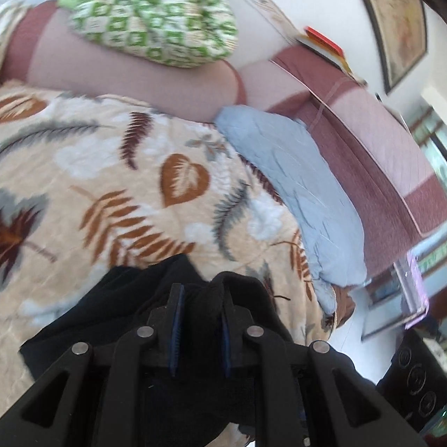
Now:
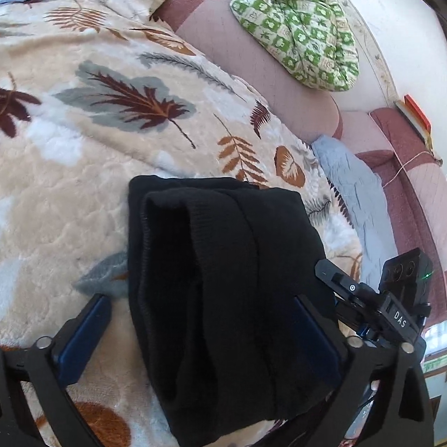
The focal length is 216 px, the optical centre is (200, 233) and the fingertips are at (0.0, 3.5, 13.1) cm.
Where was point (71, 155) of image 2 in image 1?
out of view
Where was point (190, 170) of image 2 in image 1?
[54, 305]
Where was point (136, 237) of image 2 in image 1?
[42, 385]
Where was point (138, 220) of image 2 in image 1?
[41, 371]
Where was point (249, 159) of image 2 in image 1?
[125, 214]
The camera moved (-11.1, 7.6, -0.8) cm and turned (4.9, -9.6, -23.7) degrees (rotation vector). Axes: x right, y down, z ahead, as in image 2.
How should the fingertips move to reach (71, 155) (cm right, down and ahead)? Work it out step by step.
Same point in image 1: out of view, so can't triangulate
Depth by eye ≈ 11.4 cm
Right of the camera ≈ -8.2 cm
Down from the camera ≈ -5.0 cm
Offset = (right, down, depth) - fingertips = (-8.2, -5.0, 11.4) - (0.0, 3.5, 13.1) = (-8.2, -8.5, -1.7) cm
Is that point where the fingertips would close? no
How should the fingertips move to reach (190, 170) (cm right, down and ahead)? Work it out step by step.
Same point in image 1: (54, 305)
Lens distortion: too large to triangulate
Depth by eye ≈ 17.7 cm
Right of the camera ≈ -0.9 cm
Down from the camera ≈ -5.3 cm
Offset = (right, down, depth) - fingertips = (-0.9, -5.3, 17.7) - (0.0, 3.5, 13.1) = (-0.9, -8.8, 4.6) cm
Is that point where the fingertips would close? no
